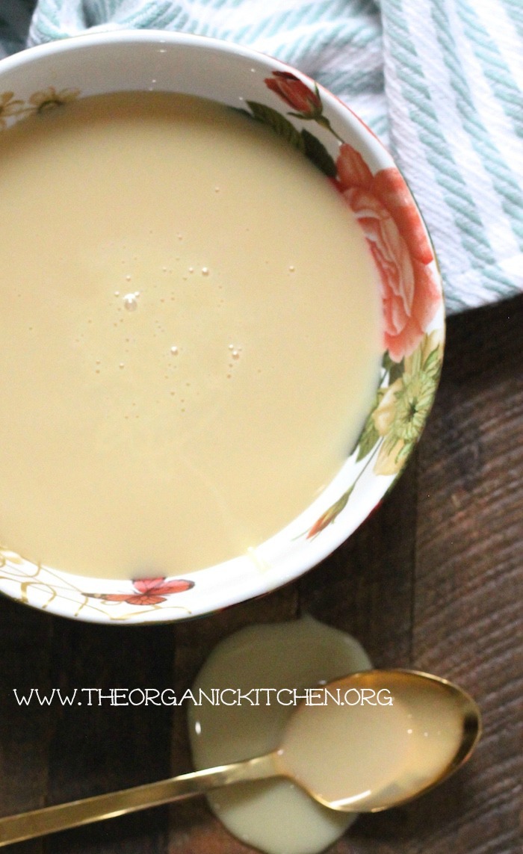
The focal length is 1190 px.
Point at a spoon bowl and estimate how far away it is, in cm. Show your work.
Position in the image: (379, 740)
Endpoints: (283, 765), (477, 712)
Size in pixels = √((477 - 283)² + (765 - 712)²) = 201 px
Actual size ≈ 6.0 cm
Distance = focal length × actual size / size in pixels = 1190 × 6.0 / 201 = 35.5 cm
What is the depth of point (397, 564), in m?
0.35
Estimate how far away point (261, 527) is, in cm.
33.3
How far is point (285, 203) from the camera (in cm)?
32.4
